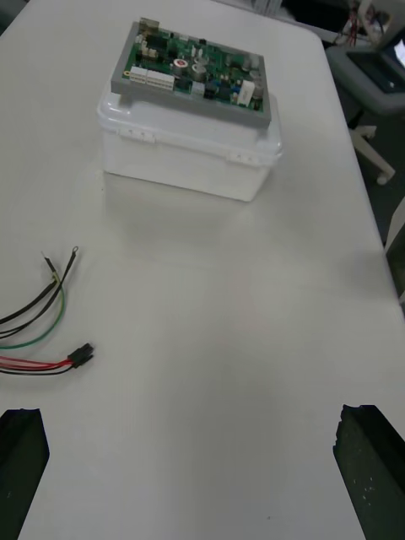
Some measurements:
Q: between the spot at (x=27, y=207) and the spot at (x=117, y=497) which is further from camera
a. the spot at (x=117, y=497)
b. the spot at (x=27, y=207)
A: b
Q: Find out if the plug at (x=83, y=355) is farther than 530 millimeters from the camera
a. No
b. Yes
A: a
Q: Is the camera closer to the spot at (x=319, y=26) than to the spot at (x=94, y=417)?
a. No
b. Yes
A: a
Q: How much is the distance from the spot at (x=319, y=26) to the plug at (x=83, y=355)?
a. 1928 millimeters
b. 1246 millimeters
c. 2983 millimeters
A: c
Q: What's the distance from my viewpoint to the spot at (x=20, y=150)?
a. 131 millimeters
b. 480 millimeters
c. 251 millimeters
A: b
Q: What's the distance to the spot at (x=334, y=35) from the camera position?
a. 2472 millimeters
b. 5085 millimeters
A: a
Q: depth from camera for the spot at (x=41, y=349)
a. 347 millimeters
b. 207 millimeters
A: a
